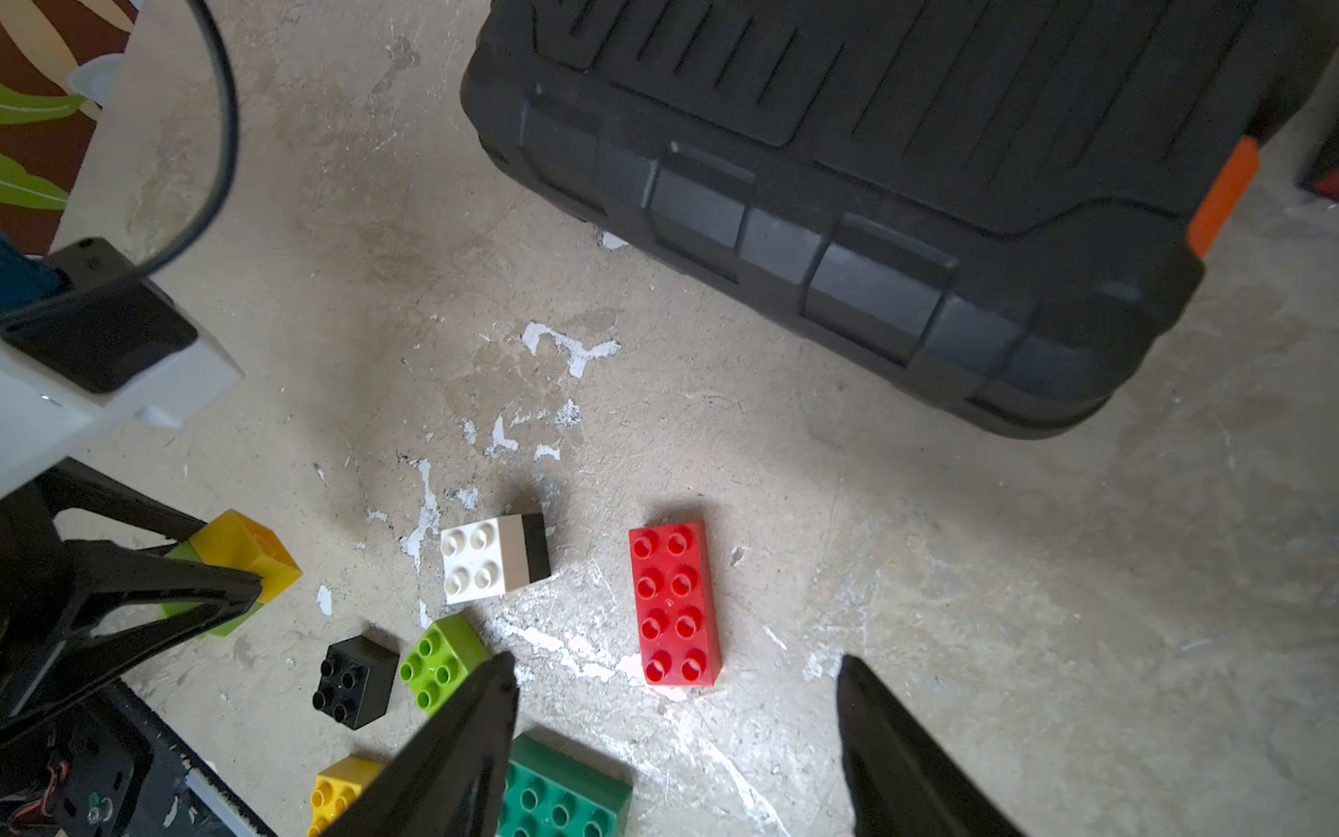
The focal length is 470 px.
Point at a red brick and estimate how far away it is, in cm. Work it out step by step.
Pixel: (674, 601)
Edge pixels: (637, 612), (714, 602)
Span in the image = sqrt((714 - 637)^2 + (612 - 602)^2) = 78 px
Real span ≈ 3.5 cm
Distance from the camera = focal length * real span / span in the image = 470 * 3.5 / 78 = 21.1 cm
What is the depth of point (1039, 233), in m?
0.130
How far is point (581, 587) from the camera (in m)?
0.241
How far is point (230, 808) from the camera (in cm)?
29.0
